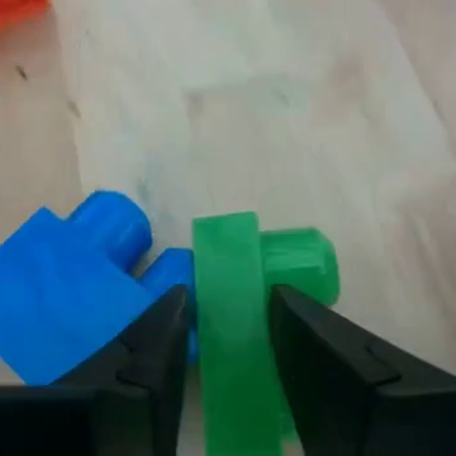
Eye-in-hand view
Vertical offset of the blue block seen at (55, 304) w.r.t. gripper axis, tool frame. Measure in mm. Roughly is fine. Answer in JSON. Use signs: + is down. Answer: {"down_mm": 2}
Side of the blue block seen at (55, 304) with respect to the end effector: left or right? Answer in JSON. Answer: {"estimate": "left"}
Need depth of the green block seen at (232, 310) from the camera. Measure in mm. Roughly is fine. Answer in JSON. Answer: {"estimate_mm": 103}
